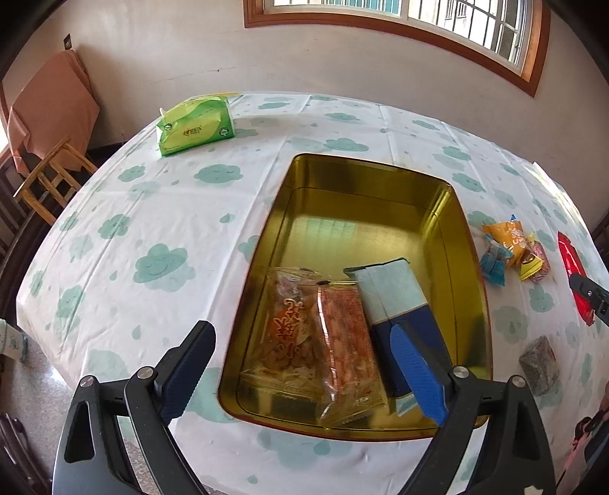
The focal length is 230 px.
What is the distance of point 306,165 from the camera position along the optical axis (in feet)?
0.760

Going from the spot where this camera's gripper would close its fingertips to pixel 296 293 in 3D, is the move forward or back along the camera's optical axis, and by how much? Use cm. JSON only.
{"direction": "forward", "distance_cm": 3.9}

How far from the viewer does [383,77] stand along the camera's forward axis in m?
0.830

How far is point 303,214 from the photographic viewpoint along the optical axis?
0.797 feet

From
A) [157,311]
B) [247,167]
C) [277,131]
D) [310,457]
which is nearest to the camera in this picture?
[310,457]

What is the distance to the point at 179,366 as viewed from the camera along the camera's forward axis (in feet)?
0.238

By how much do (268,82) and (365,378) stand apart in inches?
52.82

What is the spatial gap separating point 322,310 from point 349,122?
0.377 meters

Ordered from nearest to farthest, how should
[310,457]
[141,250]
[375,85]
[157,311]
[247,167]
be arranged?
[310,457] → [157,311] → [141,250] → [247,167] → [375,85]

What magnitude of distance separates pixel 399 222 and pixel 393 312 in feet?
0.381

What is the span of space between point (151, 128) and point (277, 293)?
544 millimetres

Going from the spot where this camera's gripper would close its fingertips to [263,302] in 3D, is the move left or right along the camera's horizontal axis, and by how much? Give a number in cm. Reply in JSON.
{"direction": "left", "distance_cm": 2.8}

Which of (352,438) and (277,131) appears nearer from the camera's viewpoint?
(352,438)

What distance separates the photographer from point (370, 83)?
87.7cm

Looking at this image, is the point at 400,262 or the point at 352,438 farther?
the point at 400,262

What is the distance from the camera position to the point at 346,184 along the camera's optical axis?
0.816 ft

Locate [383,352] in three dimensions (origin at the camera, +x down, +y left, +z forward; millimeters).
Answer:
(68, -58, 154)

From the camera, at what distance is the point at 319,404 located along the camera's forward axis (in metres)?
0.143

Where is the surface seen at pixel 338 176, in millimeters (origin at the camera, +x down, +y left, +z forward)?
(-89, -39, 241)

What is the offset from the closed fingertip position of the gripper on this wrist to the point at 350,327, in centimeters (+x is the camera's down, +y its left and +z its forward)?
(1.1, -3.2, 1.7)

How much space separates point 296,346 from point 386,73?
4.024 feet

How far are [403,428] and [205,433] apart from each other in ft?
0.487

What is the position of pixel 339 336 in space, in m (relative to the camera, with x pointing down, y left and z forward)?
(0.049, -0.023, 0.141)

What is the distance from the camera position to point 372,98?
0.942 m

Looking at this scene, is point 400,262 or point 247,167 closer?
point 400,262

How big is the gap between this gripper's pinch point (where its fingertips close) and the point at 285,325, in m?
0.028

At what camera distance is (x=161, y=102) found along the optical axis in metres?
1.115
